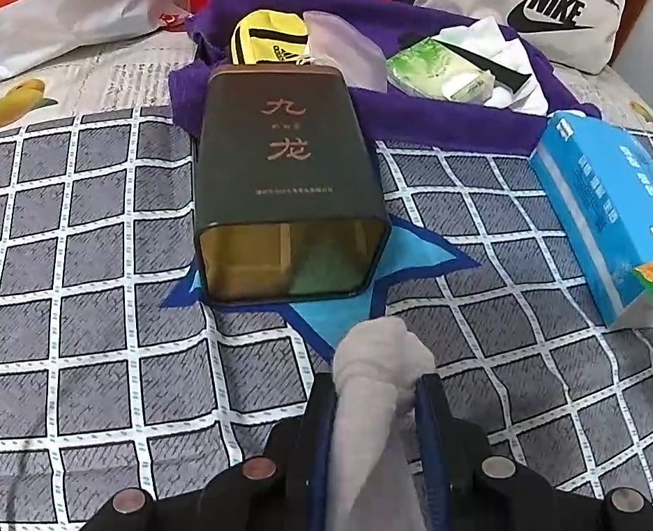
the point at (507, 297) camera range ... 22.6 centimetres.
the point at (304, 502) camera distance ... 7.3 centimetres.
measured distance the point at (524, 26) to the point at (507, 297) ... 38.8 centimetres.
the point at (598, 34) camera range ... 43.5 centimetres.
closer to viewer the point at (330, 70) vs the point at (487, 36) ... The point at (330, 70).
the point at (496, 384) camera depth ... 19.2 centimetres.
